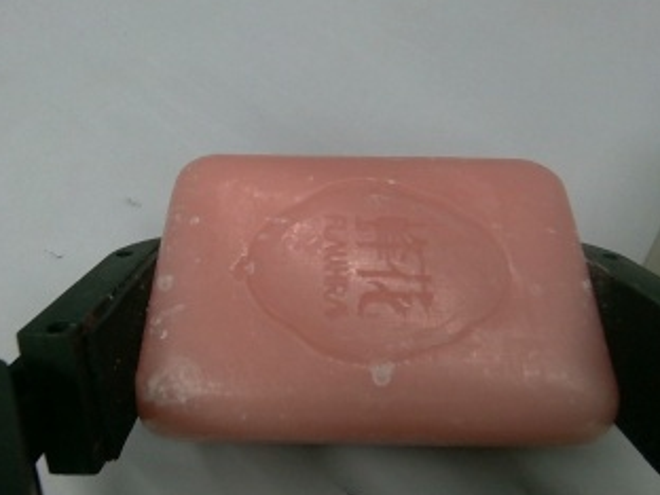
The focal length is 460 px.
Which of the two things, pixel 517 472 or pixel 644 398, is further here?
pixel 517 472

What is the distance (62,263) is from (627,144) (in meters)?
0.16

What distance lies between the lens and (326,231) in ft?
0.25

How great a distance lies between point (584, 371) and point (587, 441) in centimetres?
1.1

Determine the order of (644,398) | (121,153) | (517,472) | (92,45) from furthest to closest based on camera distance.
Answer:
(92,45)
(121,153)
(517,472)
(644,398)

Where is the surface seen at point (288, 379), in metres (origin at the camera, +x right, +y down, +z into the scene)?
(-0.006, 0.019, 0.066)

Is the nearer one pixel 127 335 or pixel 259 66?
pixel 127 335

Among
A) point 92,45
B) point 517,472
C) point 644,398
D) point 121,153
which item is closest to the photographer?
point 644,398

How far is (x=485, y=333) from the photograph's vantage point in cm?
7.0

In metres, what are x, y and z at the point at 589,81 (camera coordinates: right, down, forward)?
(0.080, -0.051, 0.142)

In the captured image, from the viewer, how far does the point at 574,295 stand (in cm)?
7.4

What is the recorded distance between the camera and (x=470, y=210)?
0.262 feet

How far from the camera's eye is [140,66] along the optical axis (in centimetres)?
14.7

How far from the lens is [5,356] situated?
0.10m

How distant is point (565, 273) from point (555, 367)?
16mm

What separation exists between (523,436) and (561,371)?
1.1 cm

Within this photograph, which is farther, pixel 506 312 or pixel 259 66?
pixel 259 66

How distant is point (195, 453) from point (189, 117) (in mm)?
93

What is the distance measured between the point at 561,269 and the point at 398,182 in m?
0.03

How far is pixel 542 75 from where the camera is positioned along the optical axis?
0.14 metres

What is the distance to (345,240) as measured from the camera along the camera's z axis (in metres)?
0.08

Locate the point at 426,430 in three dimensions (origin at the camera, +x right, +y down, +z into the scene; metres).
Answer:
(0.014, 0.026, 0.067)

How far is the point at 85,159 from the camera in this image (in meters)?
0.13
